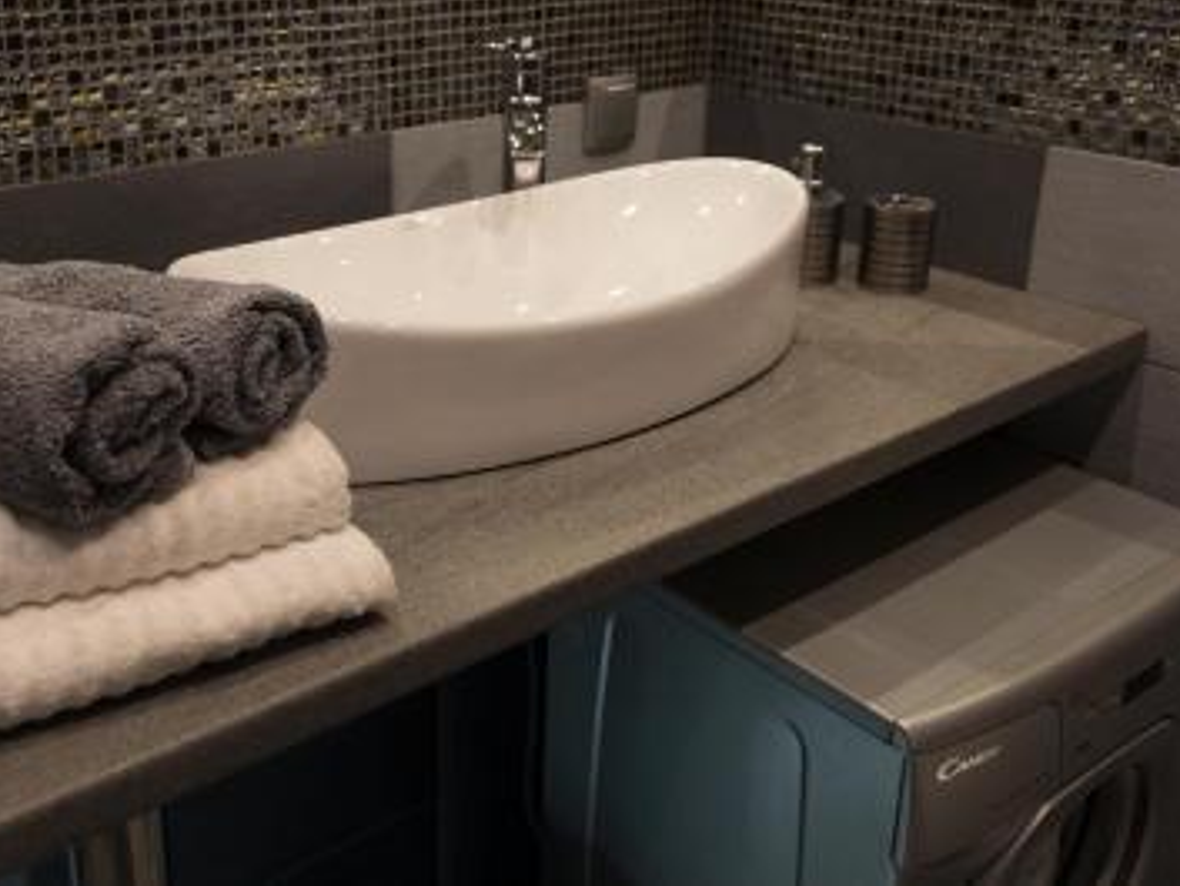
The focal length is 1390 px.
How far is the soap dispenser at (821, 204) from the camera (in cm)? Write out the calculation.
Edges: (815, 142), (826, 284)
Physical size ≈ 15.7 cm
Size in the image = √((826 - 815)² + (284 - 142)²) = 142 px
Depth = focal length × physical size / size in the image = 1390 × 15.7 / 142 = 153.7 cm
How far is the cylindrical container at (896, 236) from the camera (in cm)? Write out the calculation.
Edges: (896, 192), (896, 292)
Physical size ≈ 10.7 cm
Size in the image = 292 - 192 = 100 px
Depth = focal length × physical size / size in the image = 1390 × 10.7 / 100 = 148.7 cm
